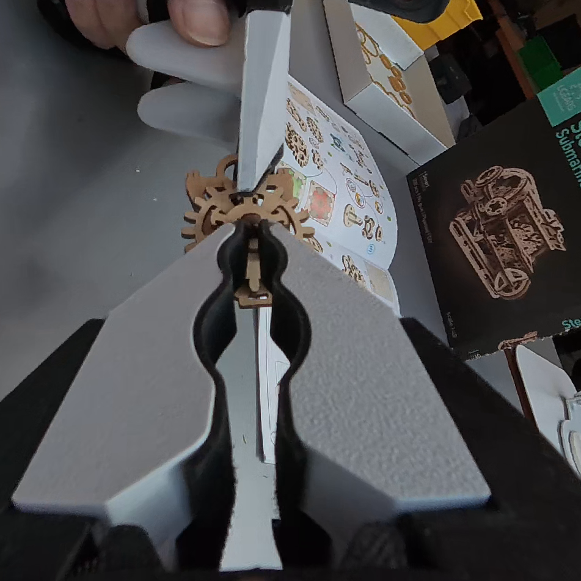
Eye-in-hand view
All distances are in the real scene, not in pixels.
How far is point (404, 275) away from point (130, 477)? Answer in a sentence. It comes to 36.9cm.
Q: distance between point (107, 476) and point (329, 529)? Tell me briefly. About 3.4cm apart.
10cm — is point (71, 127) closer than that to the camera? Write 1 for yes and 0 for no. 0
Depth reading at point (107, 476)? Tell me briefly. Approximately 6.7cm.
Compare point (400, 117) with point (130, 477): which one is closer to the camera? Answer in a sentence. That would be point (130, 477).
